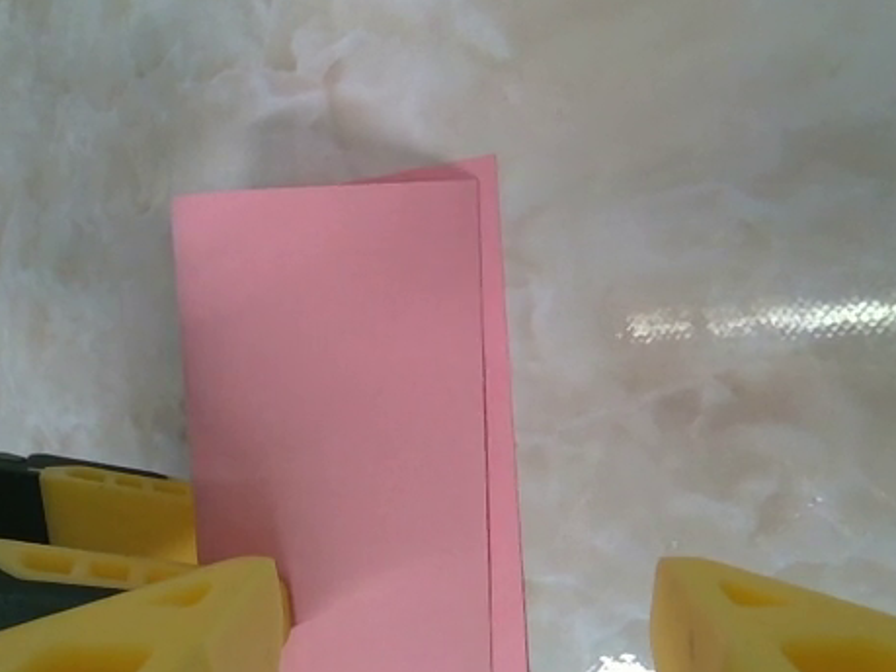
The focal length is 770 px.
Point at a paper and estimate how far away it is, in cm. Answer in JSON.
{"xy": [342, 309], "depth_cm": 17.1}
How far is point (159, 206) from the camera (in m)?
0.249
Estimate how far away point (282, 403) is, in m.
0.171
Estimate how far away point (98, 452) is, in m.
0.290
